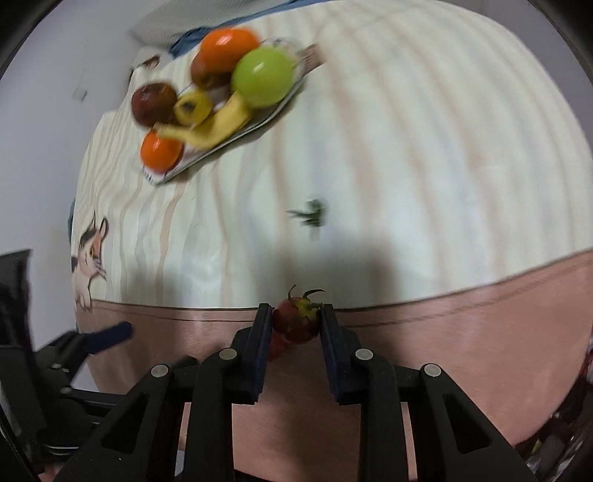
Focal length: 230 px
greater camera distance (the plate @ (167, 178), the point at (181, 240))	The plate @ (167, 178)
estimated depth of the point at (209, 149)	218 millimeters
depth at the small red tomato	106 millimeters
